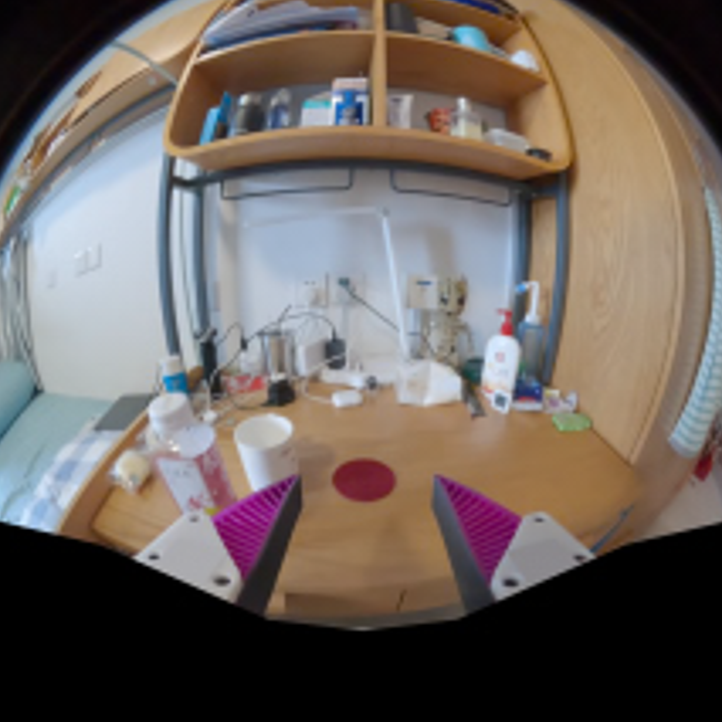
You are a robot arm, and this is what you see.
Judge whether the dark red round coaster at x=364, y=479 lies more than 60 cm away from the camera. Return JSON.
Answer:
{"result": false}
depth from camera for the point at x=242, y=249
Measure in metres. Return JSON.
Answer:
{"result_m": 0.661}
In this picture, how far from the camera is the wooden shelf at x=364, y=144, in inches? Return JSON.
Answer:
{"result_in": 16.6}
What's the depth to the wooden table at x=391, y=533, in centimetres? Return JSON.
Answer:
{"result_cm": 29.7}
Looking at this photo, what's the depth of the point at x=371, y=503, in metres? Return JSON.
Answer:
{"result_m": 0.345}
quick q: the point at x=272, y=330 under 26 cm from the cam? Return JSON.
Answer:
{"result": false}
